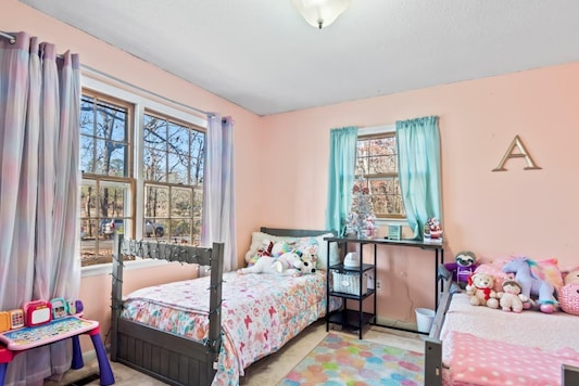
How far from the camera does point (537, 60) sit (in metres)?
2.78

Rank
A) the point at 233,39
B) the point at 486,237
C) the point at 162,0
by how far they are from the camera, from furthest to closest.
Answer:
the point at 486,237, the point at 233,39, the point at 162,0

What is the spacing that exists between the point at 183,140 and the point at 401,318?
2.99 metres

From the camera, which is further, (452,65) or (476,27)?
(452,65)

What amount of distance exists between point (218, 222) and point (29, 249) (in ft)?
5.61

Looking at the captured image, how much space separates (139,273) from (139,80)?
5.71 ft

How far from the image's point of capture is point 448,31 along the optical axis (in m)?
2.38

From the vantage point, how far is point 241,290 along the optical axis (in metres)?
2.62

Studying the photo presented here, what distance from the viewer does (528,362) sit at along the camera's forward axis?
1311 mm

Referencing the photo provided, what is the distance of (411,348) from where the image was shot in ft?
9.13

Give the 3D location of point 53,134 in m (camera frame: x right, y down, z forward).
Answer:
(-1.62, -0.40, 2.19)

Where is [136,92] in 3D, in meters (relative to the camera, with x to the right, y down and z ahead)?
(-1.37, -0.89, 2.87)

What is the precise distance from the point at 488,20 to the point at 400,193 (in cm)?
174

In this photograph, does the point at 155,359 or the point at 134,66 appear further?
the point at 134,66

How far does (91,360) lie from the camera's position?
2419 millimetres

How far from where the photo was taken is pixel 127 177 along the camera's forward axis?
2827 millimetres

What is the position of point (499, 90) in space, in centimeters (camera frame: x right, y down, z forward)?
(199, -97, 307)

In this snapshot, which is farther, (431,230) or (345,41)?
(431,230)

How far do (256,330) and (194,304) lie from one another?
48 cm

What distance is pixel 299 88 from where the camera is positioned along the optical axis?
3.46 meters

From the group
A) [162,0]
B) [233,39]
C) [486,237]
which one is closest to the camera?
[162,0]

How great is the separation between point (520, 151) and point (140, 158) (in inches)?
137

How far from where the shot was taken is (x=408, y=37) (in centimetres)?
246
